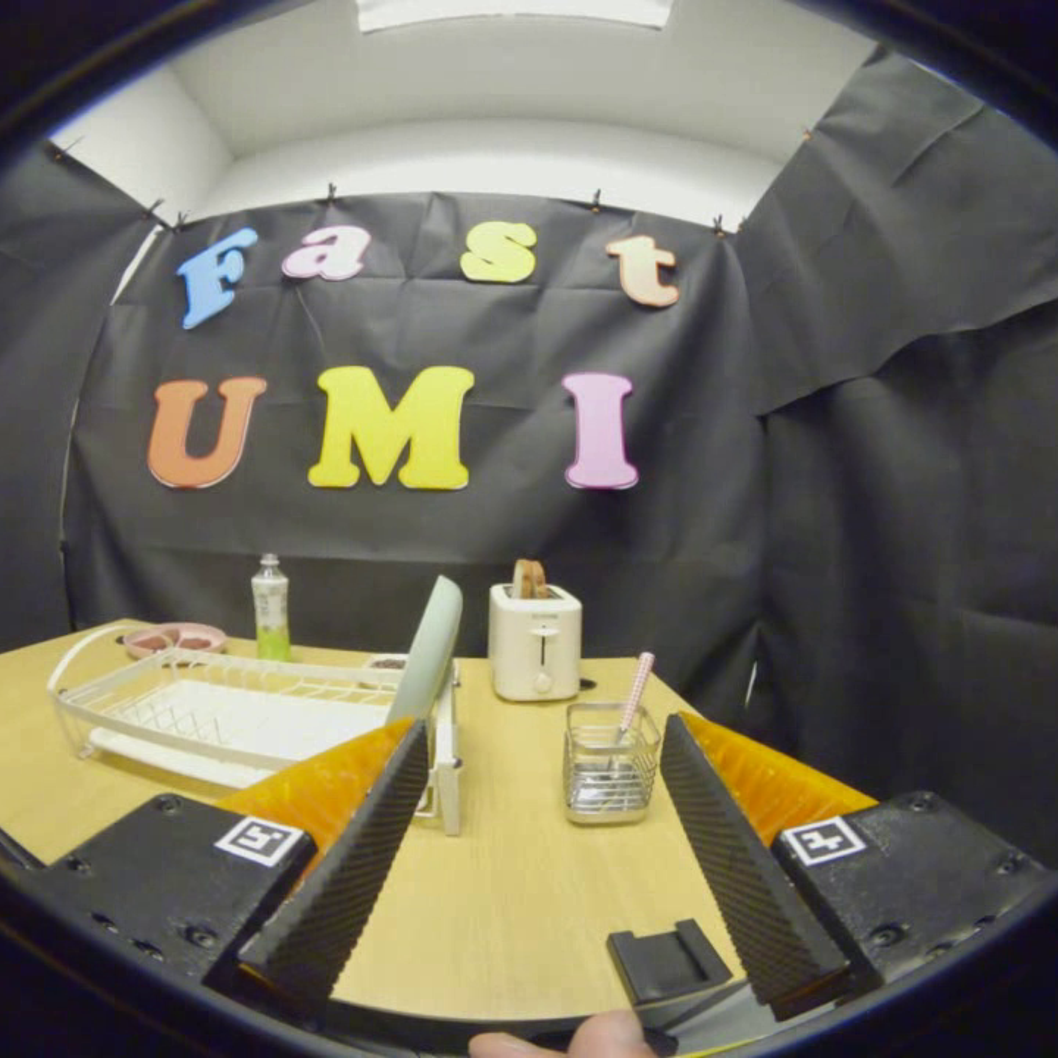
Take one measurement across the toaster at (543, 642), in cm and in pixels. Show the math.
Real span ≈ 12.8 cm
Edges: (488, 642), (581, 642)
Apparent span = 581 − 488 = 93 px
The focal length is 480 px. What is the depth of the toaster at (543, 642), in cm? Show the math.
Distance from the camera = focal length × real span ÷ apparent span = 480 × 12.8 ÷ 93 = 66.1 cm
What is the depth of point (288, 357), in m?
0.873
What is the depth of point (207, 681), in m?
0.524
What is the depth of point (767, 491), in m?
1.076
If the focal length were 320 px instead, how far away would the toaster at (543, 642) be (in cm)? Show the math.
Distance from the camera = focal length × real span ÷ apparent span = 320 × 12.8 ÷ 93 = 44.0 cm
